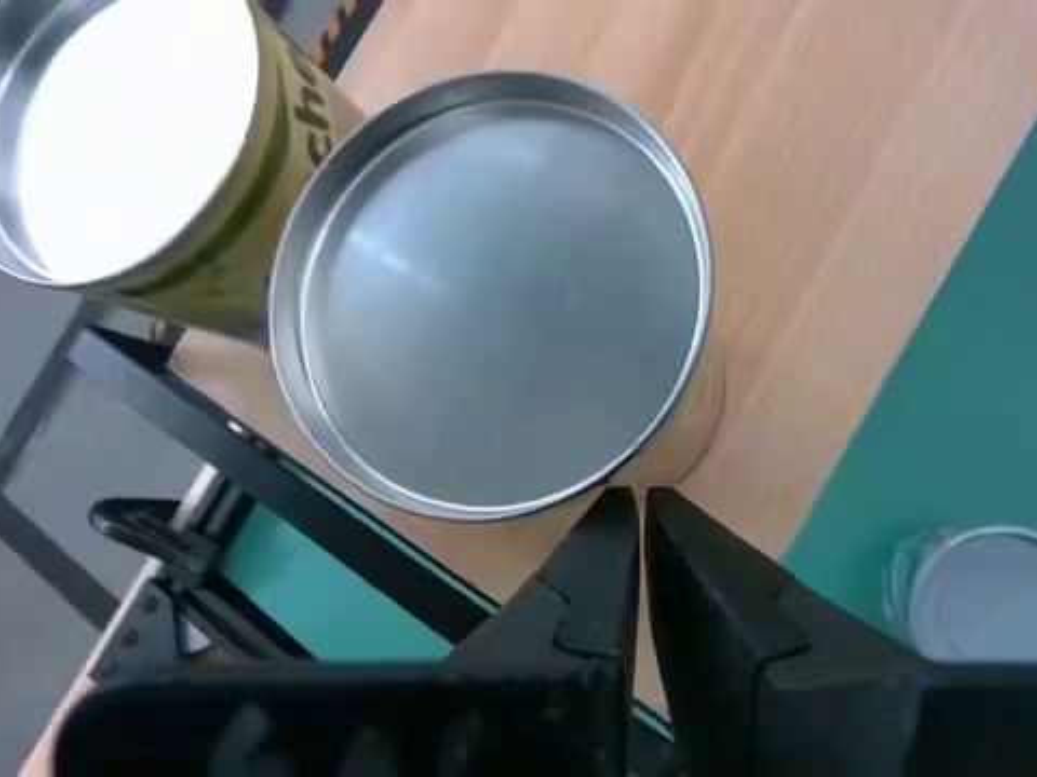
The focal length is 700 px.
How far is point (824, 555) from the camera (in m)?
0.311
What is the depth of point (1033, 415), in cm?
30.0
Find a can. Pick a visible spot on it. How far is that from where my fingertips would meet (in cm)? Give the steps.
Where the fingertips would meet: at (641, 517), depth ≈ 11.0 cm
Can: at (500, 374), depth ≈ 10.3 cm
Forward = object depth - fingertip depth = 10.3 - 11.0 = -0.7 cm
Right of the fingertips ≈ -2.1 cm
Down from the fingertips ≈ -2.2 cm
Straight-line distance = sqrt(forward^2 + right^2 + down^2) = sqrt((-0.7)^2 + (-2.1)^2 + (-2.2)^2) = 3.1 cm
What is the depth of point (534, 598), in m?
0.069
